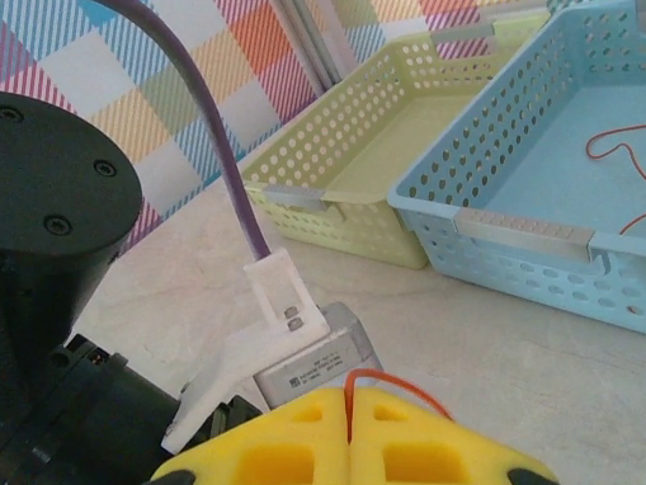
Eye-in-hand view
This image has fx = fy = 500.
Checking: how far is the yellow-green basket at (x=361, y=112) from my camera right now? No need to be exact. -> Around 584mm.
Camera-to-surface at (x=248, y=184) range? No need to be exact. -> Around 469mm.
The blue basket at (x=538, y=239) — depth? No need to be exact. -> Around 252mm.
